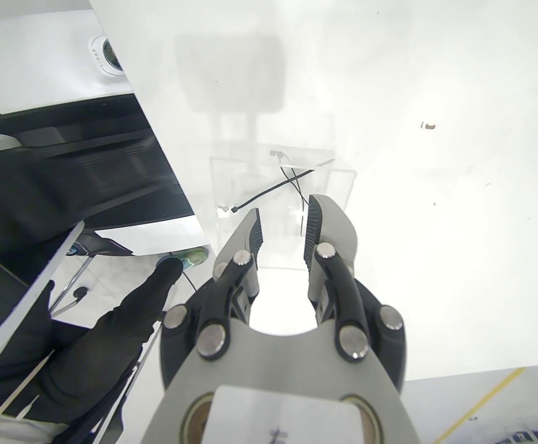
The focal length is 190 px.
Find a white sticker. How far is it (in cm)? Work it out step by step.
Pixel: (241, 415)
Opposite edges: (209, 414), (360, 414)
Size in pixels = 360 - 209 = 151 px
Physical size ~ 3.6 cm
Depth = focal length * physical size / size in pixels = 190 * 3.6 / 151 = 4.5 cm
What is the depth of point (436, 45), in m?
0.123
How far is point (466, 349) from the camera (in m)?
0.330
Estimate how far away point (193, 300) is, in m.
0.075
